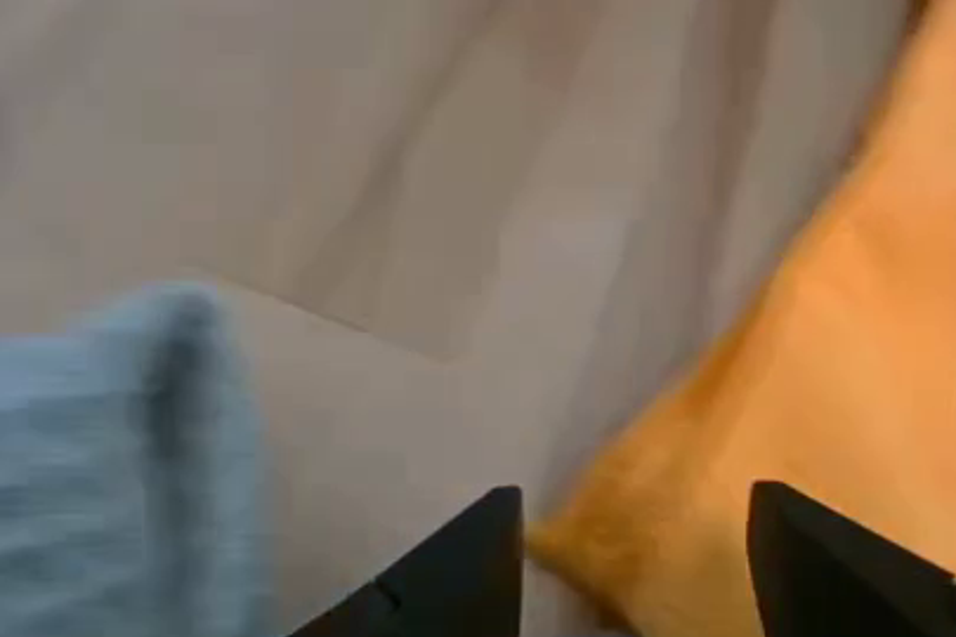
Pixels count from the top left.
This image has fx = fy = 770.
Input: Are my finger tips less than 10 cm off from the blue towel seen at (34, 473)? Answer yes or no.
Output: Yes.
